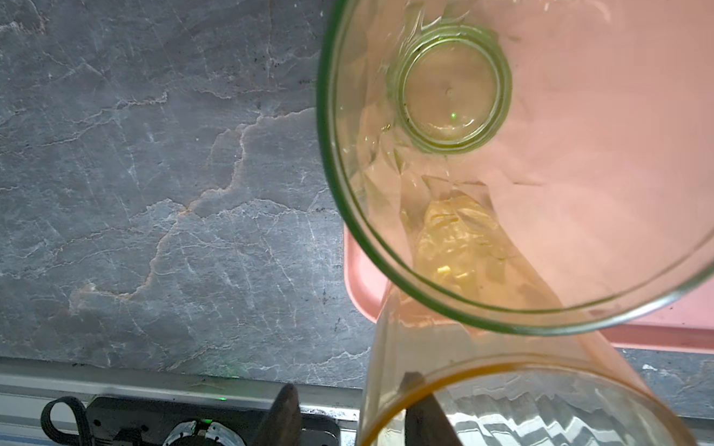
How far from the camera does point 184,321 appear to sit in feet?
0.863

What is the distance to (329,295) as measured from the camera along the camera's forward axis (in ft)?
0.801

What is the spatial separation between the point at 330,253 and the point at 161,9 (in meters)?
0.164

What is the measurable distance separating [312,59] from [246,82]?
0.041 meters

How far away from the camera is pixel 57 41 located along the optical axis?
209mm

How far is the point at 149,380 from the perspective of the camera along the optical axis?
0.284 m

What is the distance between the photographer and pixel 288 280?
244 millimetres

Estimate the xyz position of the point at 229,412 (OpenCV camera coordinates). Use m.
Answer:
(-0.095, 0.131, 0.278)

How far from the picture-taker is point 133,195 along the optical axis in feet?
0.773

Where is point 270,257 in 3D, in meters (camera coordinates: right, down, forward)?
(-0.057, 0.020, 0.239)

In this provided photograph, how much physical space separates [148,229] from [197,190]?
0.047 meters

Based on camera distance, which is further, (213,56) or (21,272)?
(21,272)

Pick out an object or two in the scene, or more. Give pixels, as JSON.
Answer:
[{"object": "yellow-green glass", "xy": [580, 107]}]

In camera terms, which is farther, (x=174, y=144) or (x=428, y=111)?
(x=174, y=144)

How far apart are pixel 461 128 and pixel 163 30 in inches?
6.95

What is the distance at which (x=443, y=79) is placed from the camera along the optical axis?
7.52 inches

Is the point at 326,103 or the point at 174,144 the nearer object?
the point at 326,103

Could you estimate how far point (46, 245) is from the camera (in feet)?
0.839
